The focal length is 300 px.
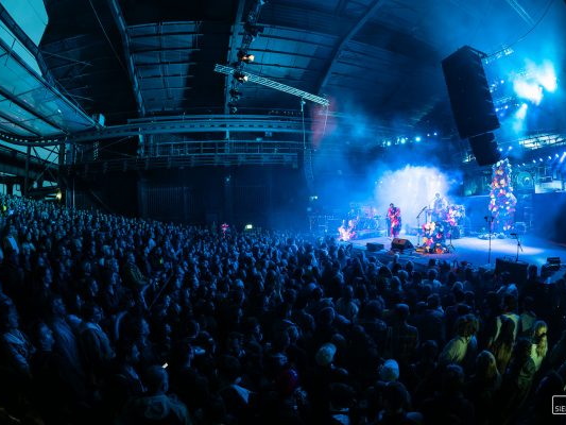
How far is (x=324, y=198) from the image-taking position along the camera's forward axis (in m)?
19.4

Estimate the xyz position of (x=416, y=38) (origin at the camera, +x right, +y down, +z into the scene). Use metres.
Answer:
(6.36, -8.24, 13.85)

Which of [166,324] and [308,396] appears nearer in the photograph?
[308,396]

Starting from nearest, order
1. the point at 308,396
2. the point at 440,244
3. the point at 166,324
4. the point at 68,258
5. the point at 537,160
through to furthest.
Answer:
the point at 308,396 < the point at 166,324 < the point at 68,258 < the point at 440,244 < the point at 537,160

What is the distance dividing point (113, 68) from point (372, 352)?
18.1m

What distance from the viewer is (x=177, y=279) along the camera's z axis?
5.50 meters

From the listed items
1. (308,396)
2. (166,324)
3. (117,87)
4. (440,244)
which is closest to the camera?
(308,396)

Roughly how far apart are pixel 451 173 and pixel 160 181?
18.3 m

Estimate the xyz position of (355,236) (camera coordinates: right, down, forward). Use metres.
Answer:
(3.90, 1.29, 15.84)

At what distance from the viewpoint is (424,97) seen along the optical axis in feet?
60.7

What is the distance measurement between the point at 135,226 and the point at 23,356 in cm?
982

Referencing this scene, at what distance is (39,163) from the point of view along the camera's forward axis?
26.9 meters

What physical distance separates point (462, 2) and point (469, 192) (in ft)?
33.6

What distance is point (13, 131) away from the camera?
19.2 meters

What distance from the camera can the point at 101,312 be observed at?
3800 mm

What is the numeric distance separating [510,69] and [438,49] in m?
3.36

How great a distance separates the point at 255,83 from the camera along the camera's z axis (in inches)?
660

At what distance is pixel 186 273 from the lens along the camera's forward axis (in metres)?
6.00

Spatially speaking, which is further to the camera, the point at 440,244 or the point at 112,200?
the point at 112,200

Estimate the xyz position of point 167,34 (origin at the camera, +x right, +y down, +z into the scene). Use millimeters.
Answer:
(-5181, -7993, 13529)

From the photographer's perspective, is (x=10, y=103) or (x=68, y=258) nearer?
(x=68, y=258)

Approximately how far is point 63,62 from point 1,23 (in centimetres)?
431

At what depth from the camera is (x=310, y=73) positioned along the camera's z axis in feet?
54.5
